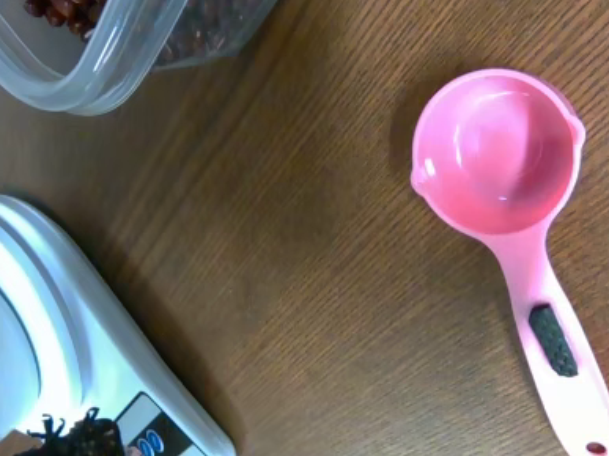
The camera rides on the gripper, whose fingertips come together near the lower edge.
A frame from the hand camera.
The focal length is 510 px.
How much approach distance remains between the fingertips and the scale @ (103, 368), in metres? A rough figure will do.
About 0.16 m
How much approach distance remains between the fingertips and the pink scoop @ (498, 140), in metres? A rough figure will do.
About 0.08 m
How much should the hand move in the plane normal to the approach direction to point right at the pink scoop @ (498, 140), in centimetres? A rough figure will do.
Right: 4 cm, up: 4 cm
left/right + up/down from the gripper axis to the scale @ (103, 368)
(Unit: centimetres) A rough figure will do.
Left: 15 cm, down: 10 cm
